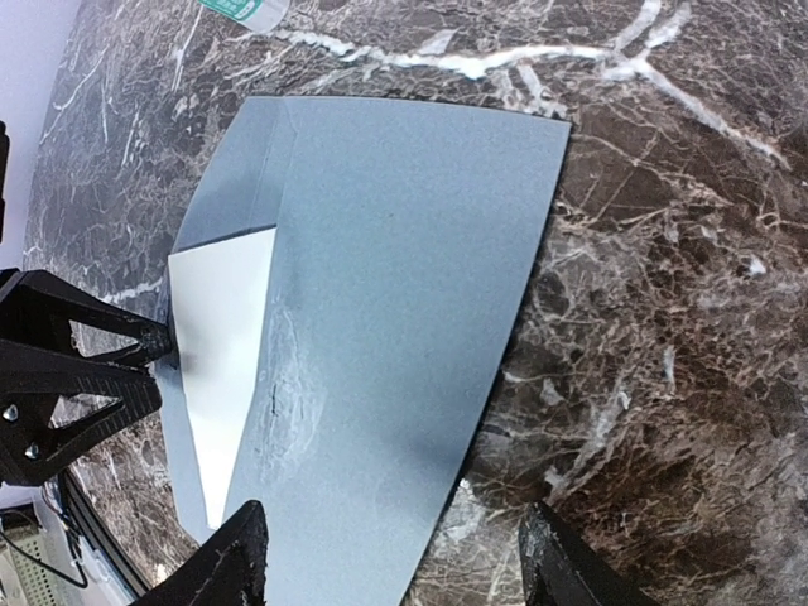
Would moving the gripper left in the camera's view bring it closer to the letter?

yes

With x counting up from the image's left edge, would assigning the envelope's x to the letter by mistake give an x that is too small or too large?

too large

